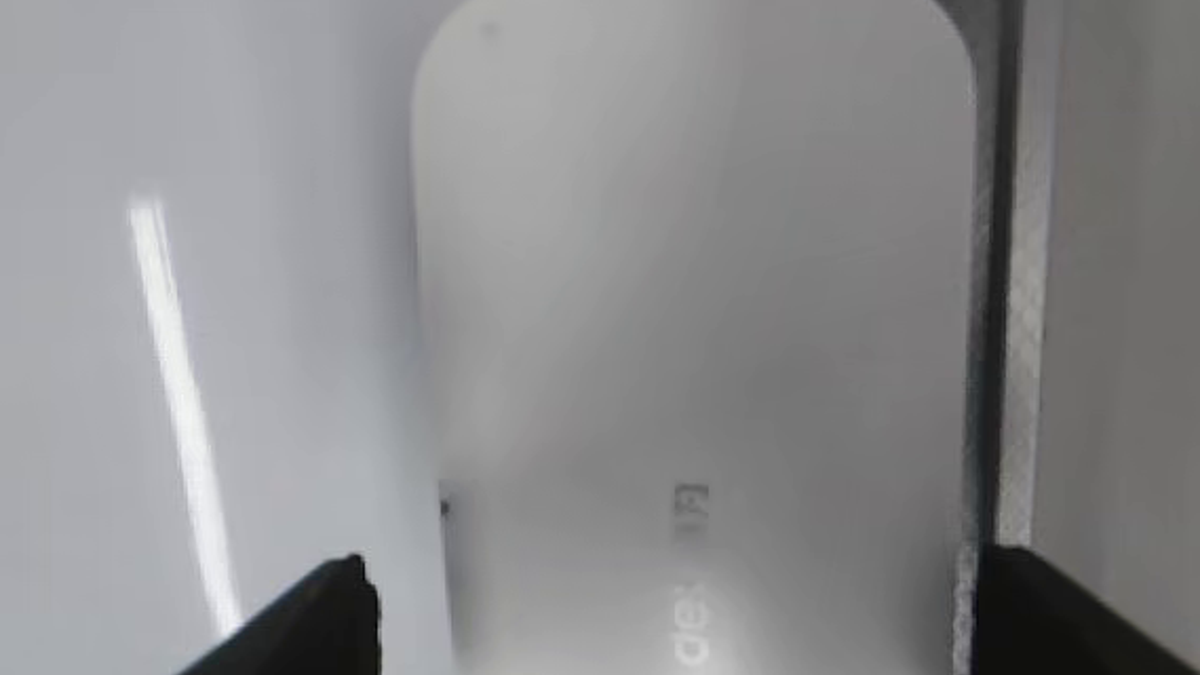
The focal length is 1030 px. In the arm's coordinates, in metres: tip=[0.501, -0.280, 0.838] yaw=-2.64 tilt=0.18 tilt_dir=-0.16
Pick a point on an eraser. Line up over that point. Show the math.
Eraser: pixel (697, 425)
Where the gripper would land: (672, 611)
Gap right in the image ≈ 0.003 m
Gap up in the image ≈ 0.024 m
Image right, in the arm's axes = (cos(yaw), sin(yaw)) = (cos(-2.64), sin(-2.64)) = (-0.877, -0.481)
Image up, in the arm's axes = (-sin(yaw), cos(yaw)) = (0.481, -0.877)
Move = gap right · image right + gap up · image up = 0.003 · (-0.877, -0.481) + 0.024 · (0.481, -0.877) = (0.009, -0.022) m
Target = tip + move = (0.501, -0.280) + (0.009, -0.022) = (0.510, -0.302) m
Distance to move = √(0.009² + (-0.022)²) = 0.024 m
Lined up already (within 0.02 m)? 0.024 ≥ 0.02, so no
